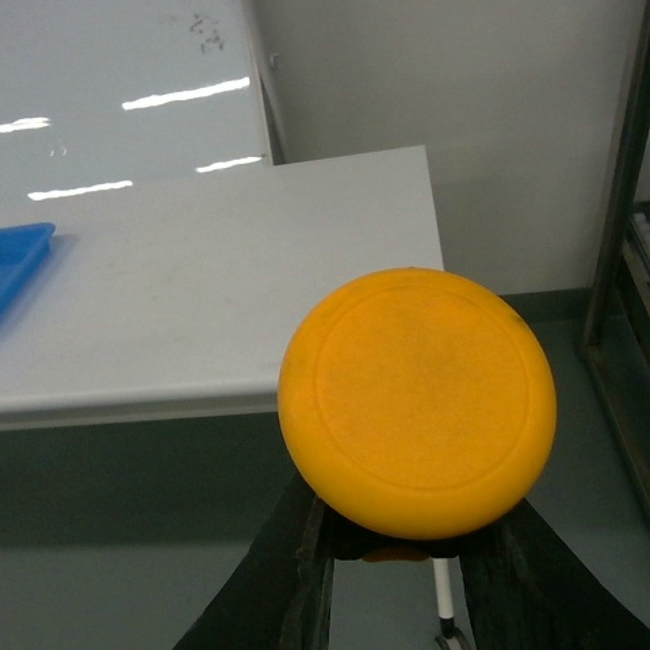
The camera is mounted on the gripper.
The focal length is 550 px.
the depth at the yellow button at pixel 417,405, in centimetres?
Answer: 7.0 centimetres
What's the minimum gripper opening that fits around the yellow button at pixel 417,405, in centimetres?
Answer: 3.7 centimetres
